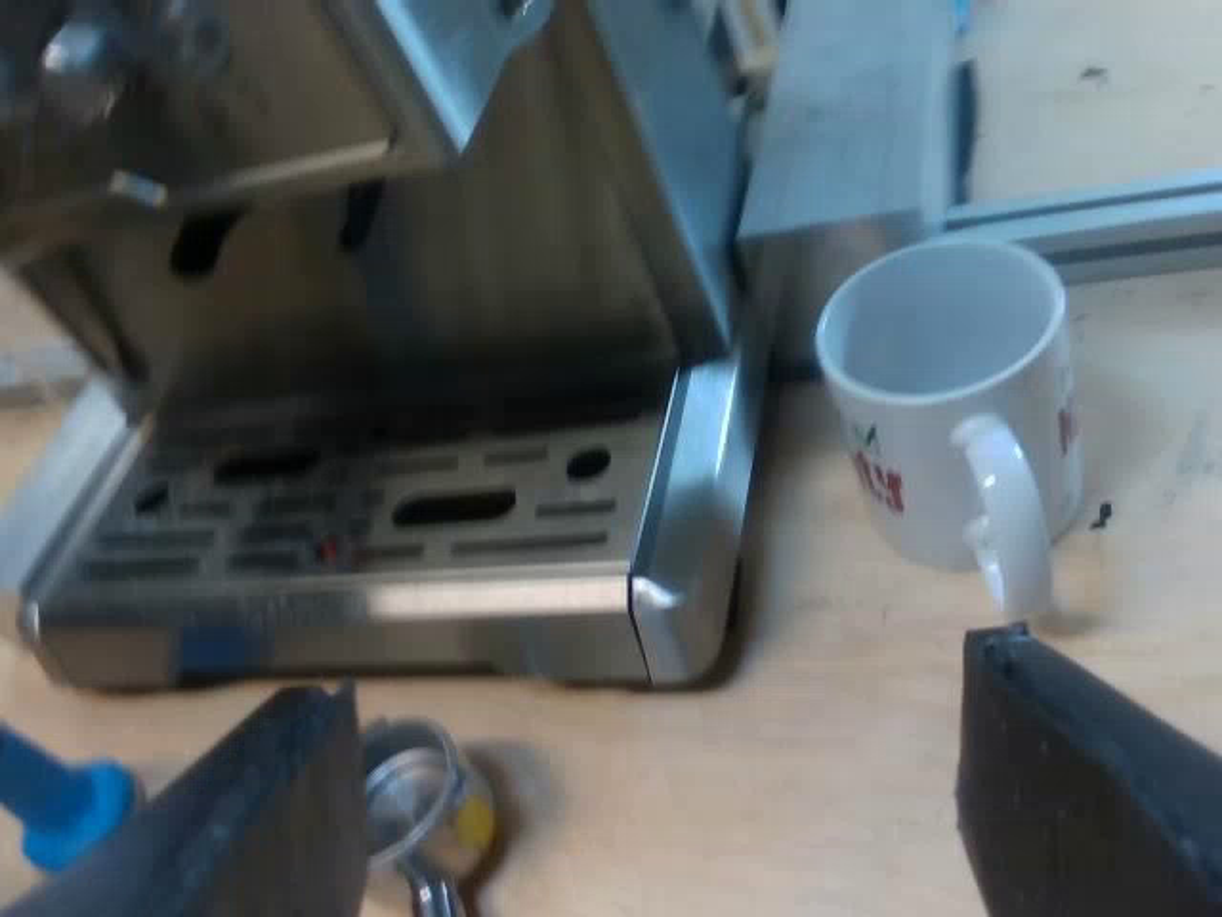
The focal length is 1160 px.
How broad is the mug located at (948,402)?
Just about 7.8 cm.
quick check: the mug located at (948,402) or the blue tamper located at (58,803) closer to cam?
That's the mug.
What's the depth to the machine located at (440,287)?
Depth: 48.1 cm.
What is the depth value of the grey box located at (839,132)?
Its depth is about 51.3 cm.
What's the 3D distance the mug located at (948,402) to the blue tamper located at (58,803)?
approx 37.5 cm
